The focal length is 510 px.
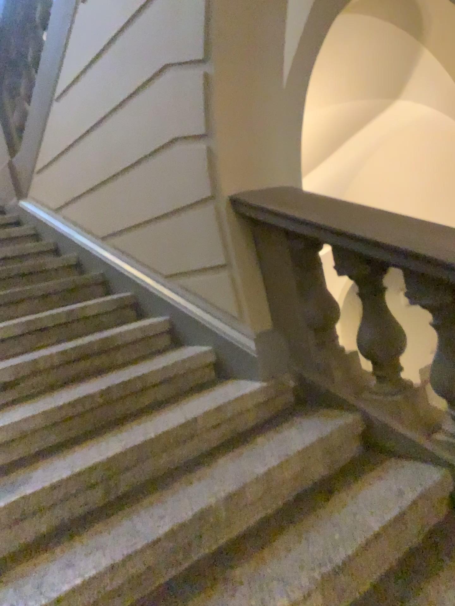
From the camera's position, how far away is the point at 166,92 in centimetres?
230

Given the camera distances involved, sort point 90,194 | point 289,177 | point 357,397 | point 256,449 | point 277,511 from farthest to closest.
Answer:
point 90,194 > point 289,177 > point 357,397 > point 256,449 > point 277,511

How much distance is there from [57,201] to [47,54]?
3.06 ft

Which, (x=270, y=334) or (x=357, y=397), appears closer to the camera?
(x=357, y=397)

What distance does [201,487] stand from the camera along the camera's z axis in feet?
5.26

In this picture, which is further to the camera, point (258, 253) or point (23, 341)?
point (23, 341)

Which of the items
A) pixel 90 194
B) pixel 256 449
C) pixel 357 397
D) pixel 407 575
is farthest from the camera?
pixel 90 194

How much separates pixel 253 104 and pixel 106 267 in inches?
53.1

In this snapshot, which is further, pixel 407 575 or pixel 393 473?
pixel 393 473

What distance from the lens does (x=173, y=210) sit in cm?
246

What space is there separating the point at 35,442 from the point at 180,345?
0.90 meters

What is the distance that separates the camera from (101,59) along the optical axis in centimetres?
267

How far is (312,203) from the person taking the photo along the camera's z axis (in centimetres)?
207

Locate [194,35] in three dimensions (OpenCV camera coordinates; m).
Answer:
(-0.13, -1.06, 2.06)

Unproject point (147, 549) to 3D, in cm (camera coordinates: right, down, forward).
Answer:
(-21, 69, 137)

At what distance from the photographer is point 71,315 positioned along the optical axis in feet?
8.75

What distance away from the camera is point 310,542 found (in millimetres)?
1449

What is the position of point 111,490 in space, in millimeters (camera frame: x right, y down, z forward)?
(-385, 648, 1698)

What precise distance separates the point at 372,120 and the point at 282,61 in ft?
9.10

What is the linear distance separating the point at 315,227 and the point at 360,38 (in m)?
2.57

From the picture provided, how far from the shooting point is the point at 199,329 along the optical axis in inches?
95.9

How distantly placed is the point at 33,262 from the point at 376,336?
7.79 feet

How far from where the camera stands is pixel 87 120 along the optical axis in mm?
2955
